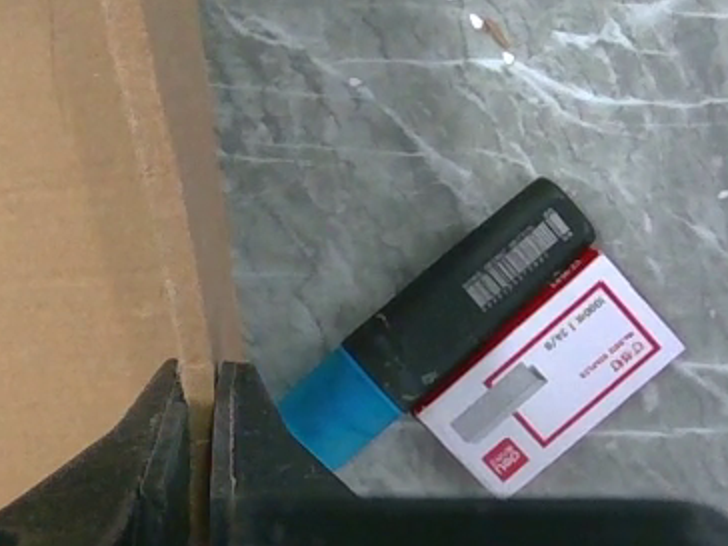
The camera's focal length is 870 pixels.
the point at x=95, y=217 vs the point at x=227, y=125 nearer camera	The point at x=95, y=217.
the point at x=561, y=297 range from camera	24.8 centimeters.
the point at x=465, y=195 camera depth	25.4 centimeters.
3D distance between the point at x=465, y=195 and the point at x=561, y=297	3.9 centimeters.
